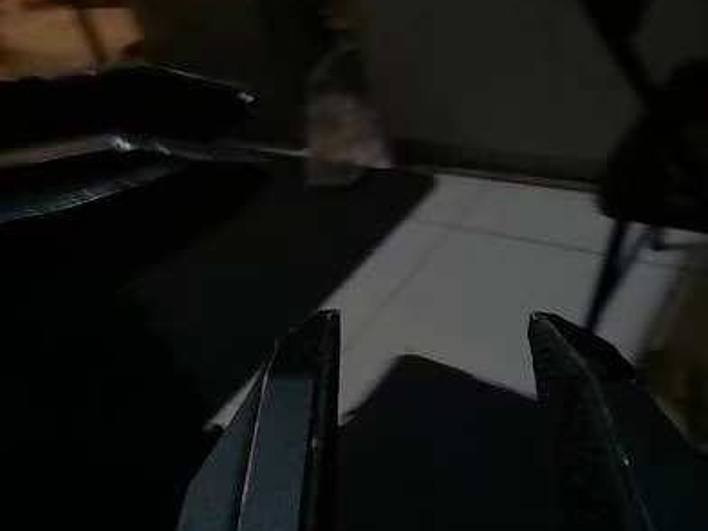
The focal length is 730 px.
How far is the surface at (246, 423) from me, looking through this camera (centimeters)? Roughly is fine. About 8cm.
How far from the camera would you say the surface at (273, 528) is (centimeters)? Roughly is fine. Approximately 7cm.
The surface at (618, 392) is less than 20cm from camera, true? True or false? true
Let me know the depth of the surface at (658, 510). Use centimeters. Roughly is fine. Approximately 7cm.
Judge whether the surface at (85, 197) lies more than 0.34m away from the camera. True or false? false
